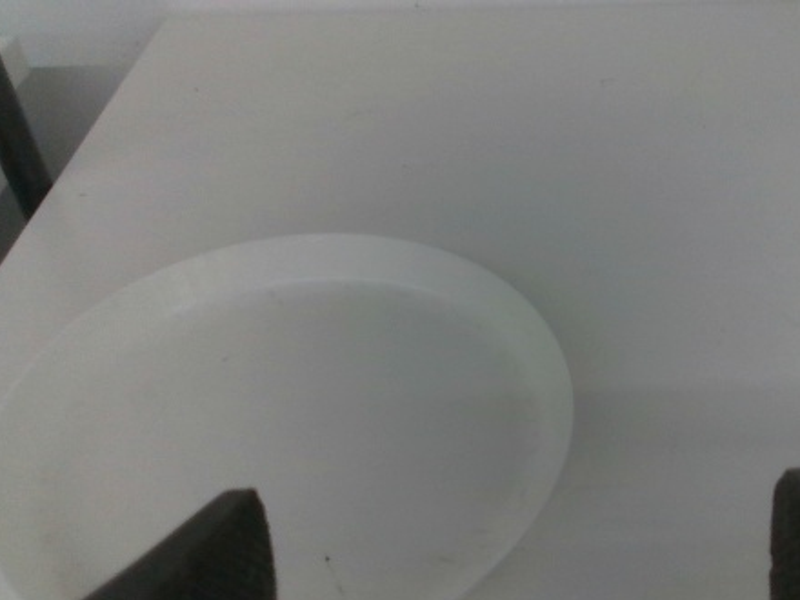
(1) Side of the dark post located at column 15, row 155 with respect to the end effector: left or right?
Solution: left
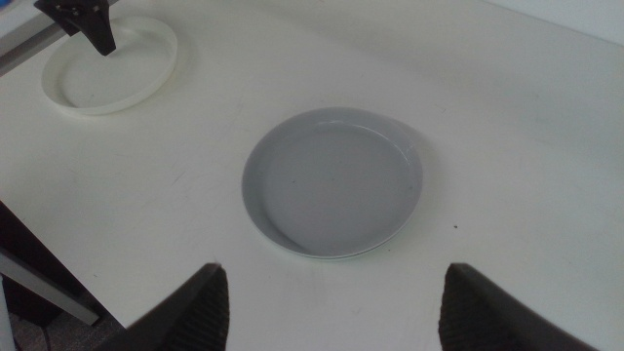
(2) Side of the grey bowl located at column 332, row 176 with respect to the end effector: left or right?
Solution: right
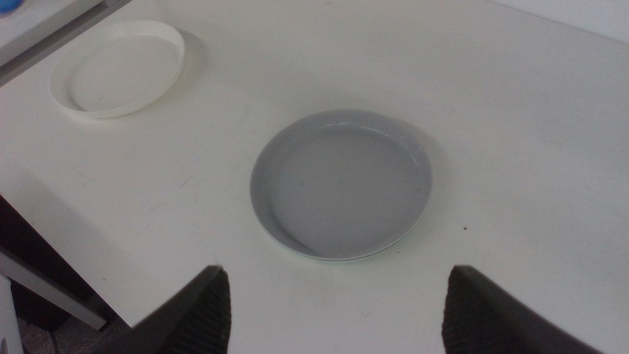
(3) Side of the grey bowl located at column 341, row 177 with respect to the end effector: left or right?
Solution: right
